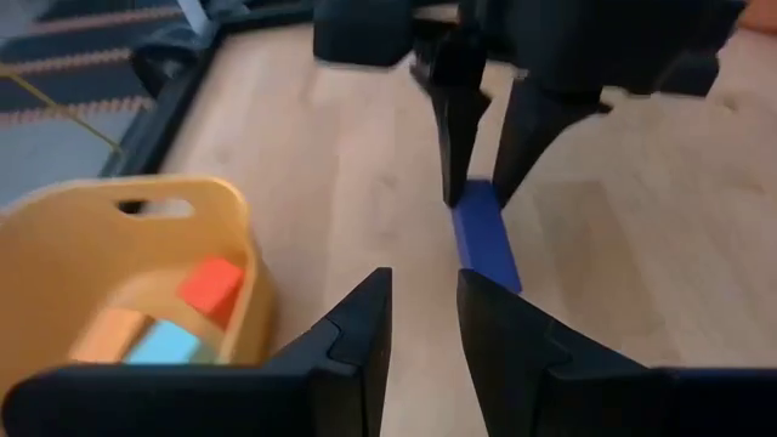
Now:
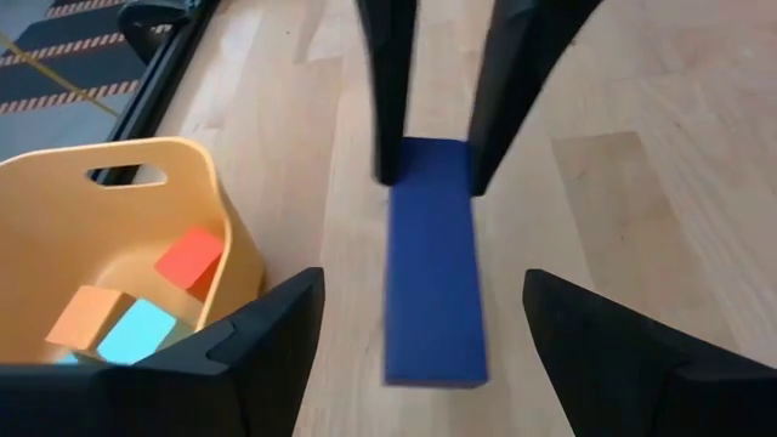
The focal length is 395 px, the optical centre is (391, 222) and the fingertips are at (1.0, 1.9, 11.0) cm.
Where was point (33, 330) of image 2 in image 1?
[51, 346]
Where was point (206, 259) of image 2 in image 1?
[227, 286]
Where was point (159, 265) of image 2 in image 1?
[183, 289]
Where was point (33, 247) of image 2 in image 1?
[59, 269]
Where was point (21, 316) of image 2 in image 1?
[44, 332]
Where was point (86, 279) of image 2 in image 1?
[103, 300]
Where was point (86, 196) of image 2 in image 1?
[115, 224]
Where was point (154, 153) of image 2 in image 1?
[188, 190]
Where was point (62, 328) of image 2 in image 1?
[89, 343]
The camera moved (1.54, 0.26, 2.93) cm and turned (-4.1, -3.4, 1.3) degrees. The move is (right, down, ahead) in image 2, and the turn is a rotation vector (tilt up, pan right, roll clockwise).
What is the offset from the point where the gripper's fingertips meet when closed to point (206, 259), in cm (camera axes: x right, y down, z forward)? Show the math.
Same point in image 1: (227, 286)
Lens distortion: small
With the camera's turn undone = (227, 286) rotated by (4.1, 3.4, -1.3) degrees = (256, 259)
Disparity in x = 256 - 206 = 50 px
Pixels from centre = 256 - 391 = -135 px
Depth = (focal length · move right - pixels from centre · move ahead) / disparity = (395 · 1.54 - (-135) · 2.93) / 50 = (608.3 - (-395.55)) / 50 = 1003.85 / 50 = 20.1 cm
Right of the camera = (x - centre x) · depth / focal length = (206 - 391) · 20.1 / 395 = -9.4 cm
Down from the camera = (y - centre y) · depth / focal length = (259 - 222) · 20.1 / 395 = 1.9 cm
From the fingertips = (right, down, depth) - fingertips = (-9.4, 1.9, 20.1) - (1.0, 1.9, 11.0) = (-10.4, 0.0, 9.1) cm
Is that point where the fingertips would close? no
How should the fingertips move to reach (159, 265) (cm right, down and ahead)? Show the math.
Same point in image 1: (183, 289)
Lens distortion: small
With the camera's turn undone = (183, 289) rotated by (4.1, 3.4, -1.3) degrees = (215, 263)
Disparity in x = 215 - 159 = 56 px
Pixels from centre = 215 - 391 = -176 px
Depth = (focal length · move right - pixels from centre · move ahead) / disparity = (395 · 1.54 - (-176) · 2.93) / 56 = (608.3 - (-515.68)) / 56 = 1123.98 / 56 = 20.1 cm
Right of the camera ≈ -12.0 cm
Down from the camera ≈ 2.2 cm
From the fingertips = (right, down, depth) - fingertips = (-12.0, 2.2, 20.1) - (1.0, 1.9, 11.0) = (-13.0, 0.3, 9.1) cm
Is that point where the fingertips would close? no
